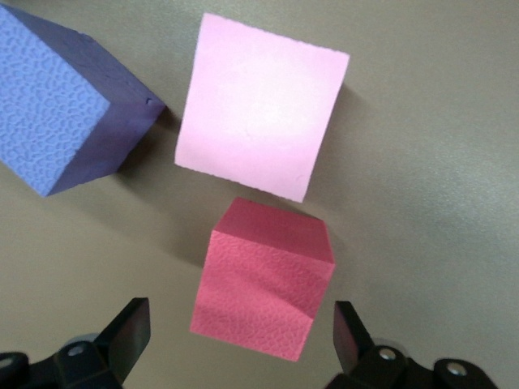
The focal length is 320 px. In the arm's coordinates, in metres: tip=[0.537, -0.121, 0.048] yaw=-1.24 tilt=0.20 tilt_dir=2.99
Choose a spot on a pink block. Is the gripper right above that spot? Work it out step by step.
Pink block: at (263, 89)
Where the gripper would land: (242, 316)
Offset right in the image: about 0.014 m
Offset up in the image: about 0.112 m
Image right, in the arm's axes = (cos(yaw), sin(yaw)) = (cos(-1.24), sin(-1.24)) = (0.325, -0.946)
Image up, in the arm's axes = (-sin(yaw), cos(yaw)) = (0.946, 0.325)
Move = offset right * image right + offset up * image up = 0.014 * (0.325, -0.946) + 0.112 * (0.946, 0.325) = (0.111, 0.023) m
New position = tip + move = (0.537, -0.121) + (0.111, 0.023) = (0.648, -0.098) m
Length of the move = sqrt(0.111^2 + 0.023^2) = 0.113 m
Lined up (within 0.02 m)? 0.113 >= 0.02, so no
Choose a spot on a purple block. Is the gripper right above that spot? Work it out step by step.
Purple block: at (76, 111)
Where the gripper would land: (242, 316)
Offset right in the image: about -0.067 m
Offset up in the image: about 0.106 m
Image right, in the arm's axes = (cos(yaw), sin(yaw)) = (cos(-1.24), sin(-1.24)) = (0.325, -0.946)
Image up, in the arm's axes = (-sin(yaw), cos(yaw)) = (0.946, 0.325)
Move = offset right * image right + offset up * image up = -0.067 * (0.325, -0.946) + 0.106 * (0.946, 0.325) = (0.079, 0.098) m
New position = tip + move = (0.537, -0.121) + (0.079, 0.098) = (0.616, -0.023) m
Length of the move = sqrt(0.079^2 + 0.098^2) = 0.126 m
Lined up (within 0.02 m)? 0.126 >= 0.02, so no
